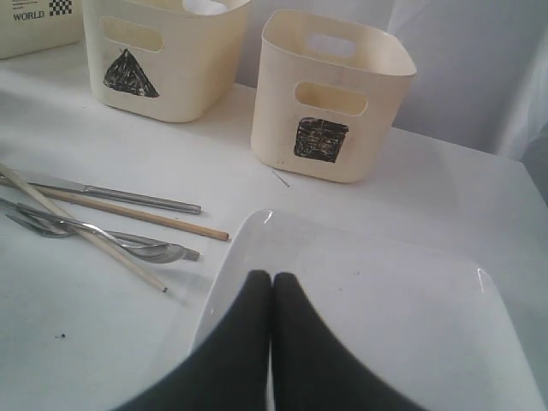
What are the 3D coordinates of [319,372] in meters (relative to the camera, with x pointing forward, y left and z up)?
(0.065, -0.007, -0.028)

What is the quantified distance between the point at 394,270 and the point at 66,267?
0.945 ft

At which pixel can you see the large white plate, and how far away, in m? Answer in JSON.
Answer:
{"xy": [385, 308], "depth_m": 0.362}

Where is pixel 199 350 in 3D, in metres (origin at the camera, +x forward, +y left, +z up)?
(0.080, 0.014, -0.031)

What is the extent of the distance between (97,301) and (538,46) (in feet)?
2.429

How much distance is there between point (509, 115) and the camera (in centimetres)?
75.2

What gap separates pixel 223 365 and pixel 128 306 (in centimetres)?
27.3

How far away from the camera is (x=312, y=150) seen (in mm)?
503

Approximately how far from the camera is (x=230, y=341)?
0.264 feet

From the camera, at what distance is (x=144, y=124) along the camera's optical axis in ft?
1.837

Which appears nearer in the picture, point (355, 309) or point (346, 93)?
point (355, 309)

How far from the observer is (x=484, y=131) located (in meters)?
0.774

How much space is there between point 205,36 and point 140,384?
0.390 m

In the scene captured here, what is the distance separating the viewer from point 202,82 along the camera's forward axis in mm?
559

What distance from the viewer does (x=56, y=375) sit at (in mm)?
268

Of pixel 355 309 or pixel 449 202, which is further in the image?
pixel 449 202

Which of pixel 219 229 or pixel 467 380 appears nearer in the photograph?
pixel 467 380

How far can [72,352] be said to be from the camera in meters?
0.283
